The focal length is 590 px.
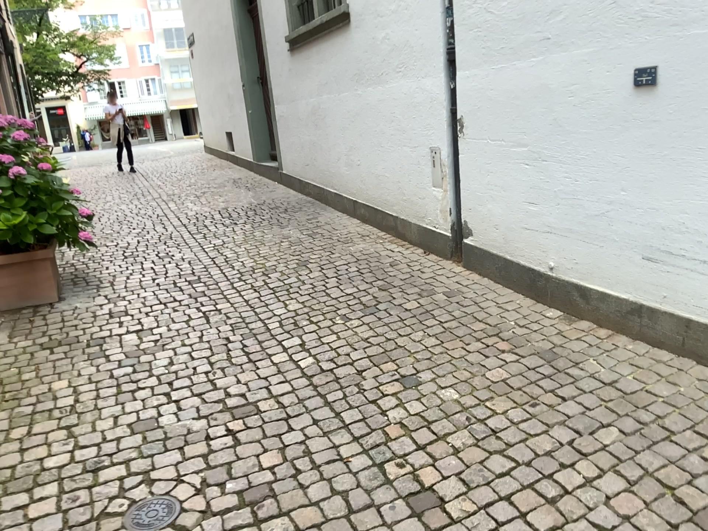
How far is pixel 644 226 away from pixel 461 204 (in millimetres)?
1484

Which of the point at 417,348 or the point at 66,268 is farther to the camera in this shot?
the point at 66,268

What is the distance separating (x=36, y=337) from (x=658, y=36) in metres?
3.69

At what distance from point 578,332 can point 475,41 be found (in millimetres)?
1805

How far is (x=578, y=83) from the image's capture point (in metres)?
2.84

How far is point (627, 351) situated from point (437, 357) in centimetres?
88

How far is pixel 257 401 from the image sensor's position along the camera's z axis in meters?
2.72

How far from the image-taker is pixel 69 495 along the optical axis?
214 centimetres

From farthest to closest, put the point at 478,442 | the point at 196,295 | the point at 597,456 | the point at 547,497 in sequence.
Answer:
1. the point at 196,295
2. the point at 478,442
3. the point at 597,456
4. the point at 547,497

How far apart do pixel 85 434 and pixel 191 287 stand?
1.88m

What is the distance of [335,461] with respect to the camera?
2242 mm

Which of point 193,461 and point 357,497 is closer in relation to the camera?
point 357,497

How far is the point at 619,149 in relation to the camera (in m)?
2.69

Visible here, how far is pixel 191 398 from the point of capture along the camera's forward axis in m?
2.78

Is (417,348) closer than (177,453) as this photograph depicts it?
No

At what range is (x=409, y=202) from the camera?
473 centimetres

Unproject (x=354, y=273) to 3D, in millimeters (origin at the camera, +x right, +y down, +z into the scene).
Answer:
(44, 58, 4246)

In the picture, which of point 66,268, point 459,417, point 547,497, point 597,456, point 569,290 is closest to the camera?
point 547,497

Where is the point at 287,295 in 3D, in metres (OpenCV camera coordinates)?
(-0.41, 0.21, 3.99)

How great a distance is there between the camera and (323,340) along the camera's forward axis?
328cm

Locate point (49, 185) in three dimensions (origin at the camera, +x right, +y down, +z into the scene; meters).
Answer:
(-2.11, -0.57, 4.14)

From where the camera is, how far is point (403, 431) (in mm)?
2373

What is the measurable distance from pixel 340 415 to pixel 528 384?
0.83 meters
